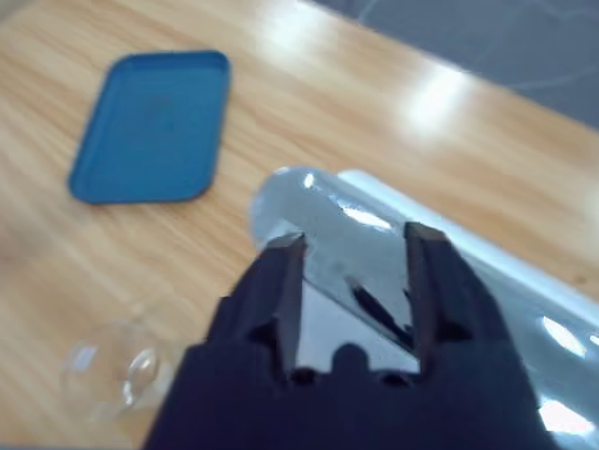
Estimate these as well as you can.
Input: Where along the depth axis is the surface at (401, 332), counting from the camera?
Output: ~14.1 cm
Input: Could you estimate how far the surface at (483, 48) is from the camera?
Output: ~158.4 cm
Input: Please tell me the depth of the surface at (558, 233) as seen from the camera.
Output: ~36.9 cm
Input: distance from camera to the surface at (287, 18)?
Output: ~58.7 cm
